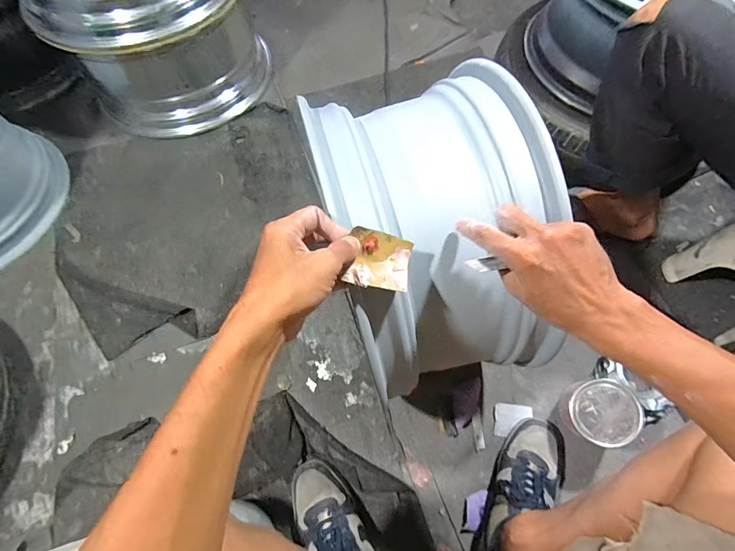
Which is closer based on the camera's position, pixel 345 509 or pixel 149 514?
pixel 149 514

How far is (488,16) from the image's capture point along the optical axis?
44.68 inches

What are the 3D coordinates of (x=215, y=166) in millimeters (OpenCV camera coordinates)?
(-366, -262, 961)

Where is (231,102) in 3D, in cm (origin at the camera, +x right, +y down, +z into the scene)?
(-36.9, -47.2, 109.0)

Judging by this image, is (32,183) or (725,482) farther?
(32,183)

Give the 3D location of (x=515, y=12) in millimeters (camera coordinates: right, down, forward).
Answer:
(431, -756, 1108)

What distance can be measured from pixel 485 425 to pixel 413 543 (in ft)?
0.750

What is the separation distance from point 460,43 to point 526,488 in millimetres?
1134

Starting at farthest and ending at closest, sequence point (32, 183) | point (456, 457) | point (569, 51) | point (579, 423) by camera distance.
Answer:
point (32, 183), point (569, 51), point (456, 457), point (579, 423)

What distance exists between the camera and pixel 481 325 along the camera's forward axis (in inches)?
17.51

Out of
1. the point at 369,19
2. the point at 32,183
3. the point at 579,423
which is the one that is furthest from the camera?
the point at 369,19

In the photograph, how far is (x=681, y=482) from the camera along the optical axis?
0.366 m

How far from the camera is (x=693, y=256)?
71.3 cm

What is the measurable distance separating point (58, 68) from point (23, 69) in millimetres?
88

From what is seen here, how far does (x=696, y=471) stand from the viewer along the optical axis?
0.358 m

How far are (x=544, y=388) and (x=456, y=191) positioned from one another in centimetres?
48.4

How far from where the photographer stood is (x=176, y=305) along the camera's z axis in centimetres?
81.0

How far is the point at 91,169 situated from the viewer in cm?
99.9

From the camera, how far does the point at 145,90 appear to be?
3.172 ft

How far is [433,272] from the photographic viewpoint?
1.334 ft

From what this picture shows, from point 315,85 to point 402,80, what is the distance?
236mm

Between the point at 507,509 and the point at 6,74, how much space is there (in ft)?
5.021

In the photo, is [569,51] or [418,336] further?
[569,51]
